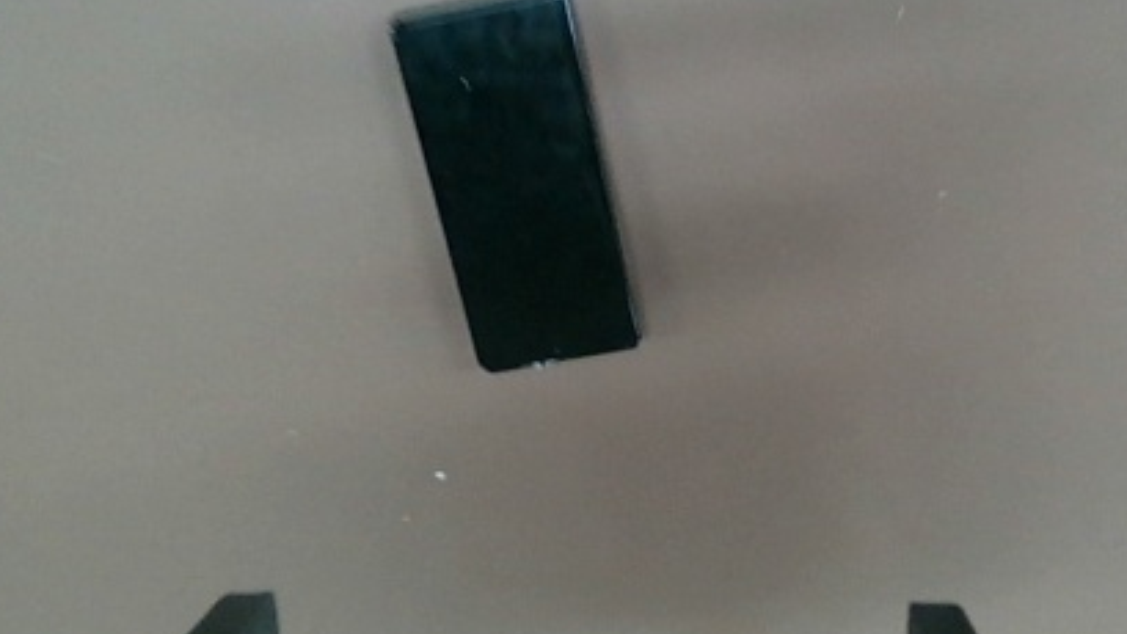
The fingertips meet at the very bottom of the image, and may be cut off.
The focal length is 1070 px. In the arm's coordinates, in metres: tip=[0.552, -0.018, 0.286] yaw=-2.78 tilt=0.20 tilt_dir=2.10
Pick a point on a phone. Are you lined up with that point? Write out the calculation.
Phone: pixel (519, 180)
Where the gripper would land: (614, 164)
Offset right in the picture ≈ -0.039 m
Offset up in the picture ≈ -0.004 m
Picture right, in the arm's axes = (cos(yaw), sin(yaw)) = (cos(-2.78), sin(-2.78)) = (-0.935, -0.354)
Picture up, in the arm's axes = (-sin(yaw), cos(yaw)) = (0.354, -0.935)
Move = offset right × picture right + offset up × picture up = -0.039 × (-0.935, -0.354) + (-0.004) × (0.354, -0.935) = (0.035, 0.018) m
New position = tip + move = (0.552, -0.018) + (0.035, 0.018) = (0.587, 0.000) m
Distance to move = √(0.035² + 0.018²) = 0.039 m
Lined up (within 0.02 m)? 0.039 ≥ 0.02, so no
